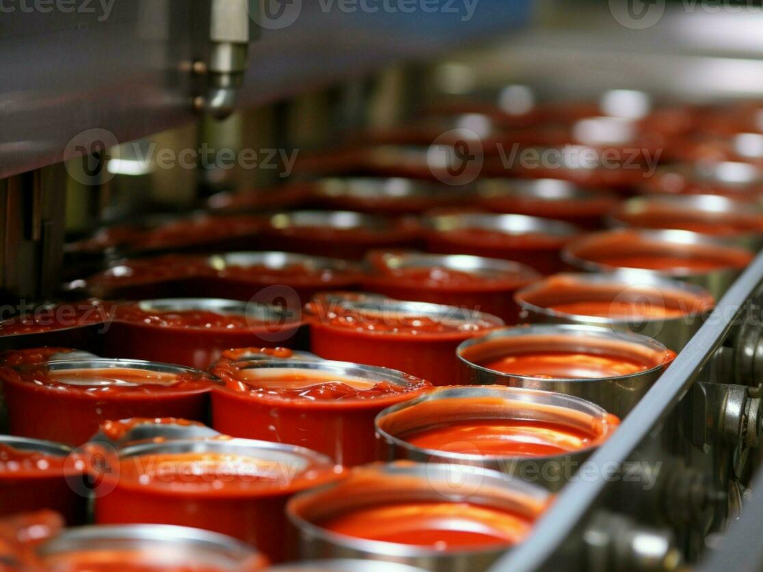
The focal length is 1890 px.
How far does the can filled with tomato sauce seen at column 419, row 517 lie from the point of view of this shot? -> Roughly 56.1 cm.
